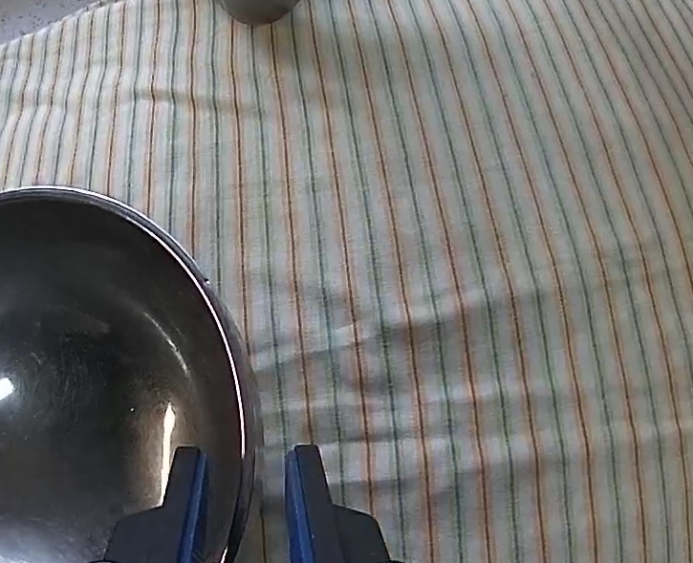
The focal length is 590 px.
**Question:** is the camera less than 0.09 metres away from the point at (219, 208)
Reply YES or NO.
**Answer:** NO.

**Question:** Work out how far the point at (103, 297) is from the camera's viewpoint. Answer in m.
**Answer:** 0.156 metres.

**Question:** What's the camera's distance to the point at (268, 91) in m?
**Answer:** 0.243 metres.

**Question:** What's the range from the camera to the point at (561, 530) in m?
**Answer:** 0.174 metres.

